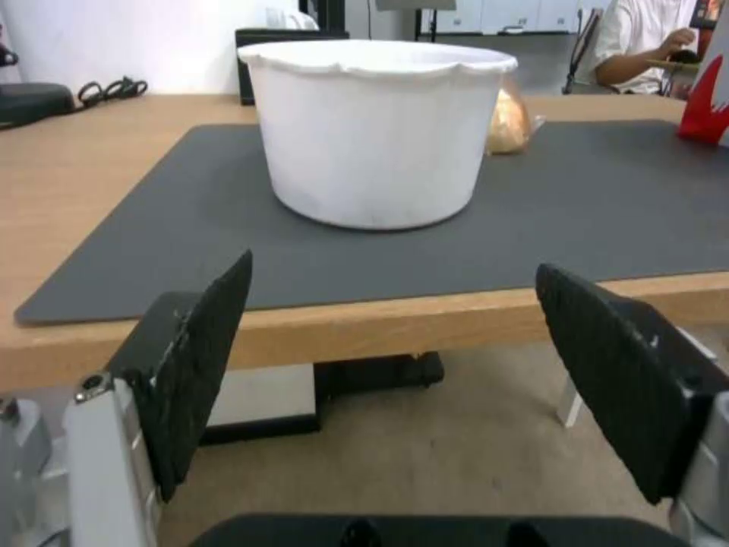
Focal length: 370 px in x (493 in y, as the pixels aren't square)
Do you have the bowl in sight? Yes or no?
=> Yes
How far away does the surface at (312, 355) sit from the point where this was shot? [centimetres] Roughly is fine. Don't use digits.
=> Twenty-three centimetres
